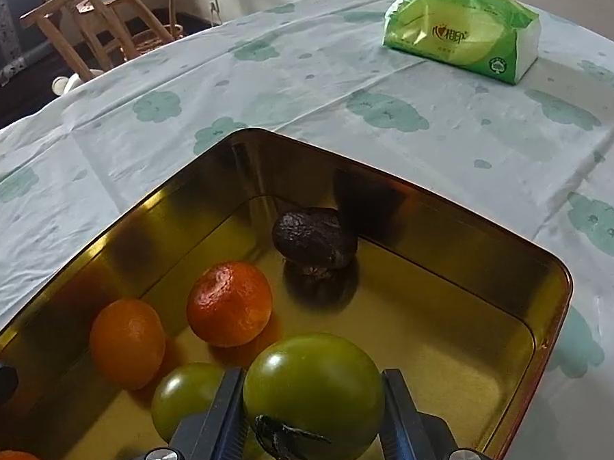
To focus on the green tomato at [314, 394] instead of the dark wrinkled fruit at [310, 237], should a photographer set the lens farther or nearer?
Nearer.
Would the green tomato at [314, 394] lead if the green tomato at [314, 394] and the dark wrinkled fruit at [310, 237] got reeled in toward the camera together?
Yes.
